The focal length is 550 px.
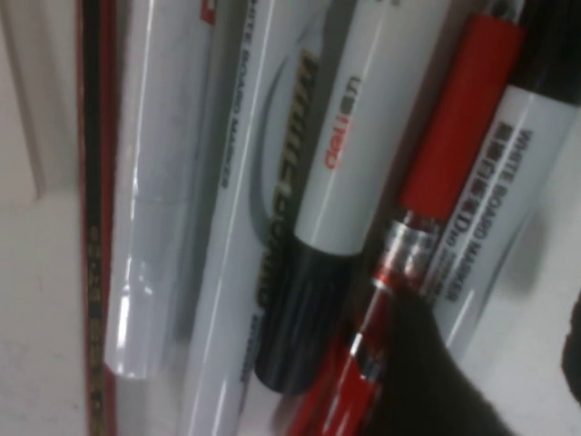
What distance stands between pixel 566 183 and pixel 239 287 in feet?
0.278

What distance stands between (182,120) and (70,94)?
3.0 cm

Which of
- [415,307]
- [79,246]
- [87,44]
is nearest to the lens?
[415,307]

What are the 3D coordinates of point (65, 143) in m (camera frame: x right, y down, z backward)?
(-0.050, -0.019, -0.126)

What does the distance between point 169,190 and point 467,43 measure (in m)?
0.066

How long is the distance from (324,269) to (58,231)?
0.067 meters

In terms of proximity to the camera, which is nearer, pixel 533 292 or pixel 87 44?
pixel 87 44

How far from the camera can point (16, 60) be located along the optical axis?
0.391 feet

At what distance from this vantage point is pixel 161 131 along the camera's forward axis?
11.0 centimetres

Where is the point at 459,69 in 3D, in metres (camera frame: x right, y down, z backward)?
(0.034, -0.030, -0.108)

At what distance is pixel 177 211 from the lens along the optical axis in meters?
0.118

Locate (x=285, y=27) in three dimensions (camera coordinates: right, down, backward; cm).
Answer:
(0.0, -3.6, -10.1)

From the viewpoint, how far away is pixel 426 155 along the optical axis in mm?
113

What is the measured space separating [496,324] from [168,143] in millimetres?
101

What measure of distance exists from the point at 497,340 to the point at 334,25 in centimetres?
9.7

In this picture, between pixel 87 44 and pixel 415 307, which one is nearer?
pixel 415 307

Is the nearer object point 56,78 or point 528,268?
point 56,78

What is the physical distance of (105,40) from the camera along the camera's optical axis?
114 millimetres

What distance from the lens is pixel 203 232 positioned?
13.1 centimetres

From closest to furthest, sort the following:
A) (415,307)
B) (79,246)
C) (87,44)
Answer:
(415,307), (87,44), (79,246)

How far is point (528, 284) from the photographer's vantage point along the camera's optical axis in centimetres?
14.7

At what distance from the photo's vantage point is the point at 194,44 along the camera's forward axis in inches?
4.16

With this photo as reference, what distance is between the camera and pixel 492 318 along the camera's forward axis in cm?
15.0
